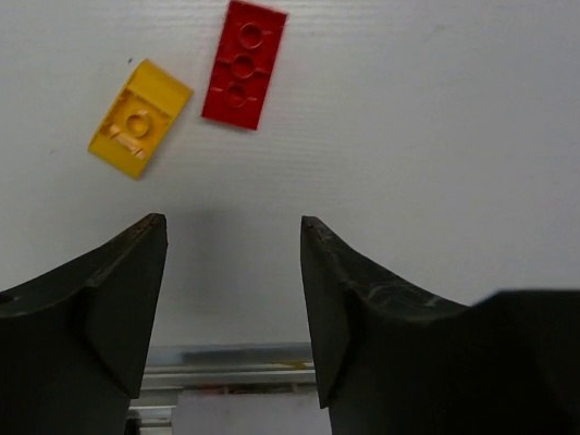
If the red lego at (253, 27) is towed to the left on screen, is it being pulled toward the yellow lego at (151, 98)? yes
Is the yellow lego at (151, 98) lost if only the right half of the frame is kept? yes
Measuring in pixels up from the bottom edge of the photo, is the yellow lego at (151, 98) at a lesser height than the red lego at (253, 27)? yes
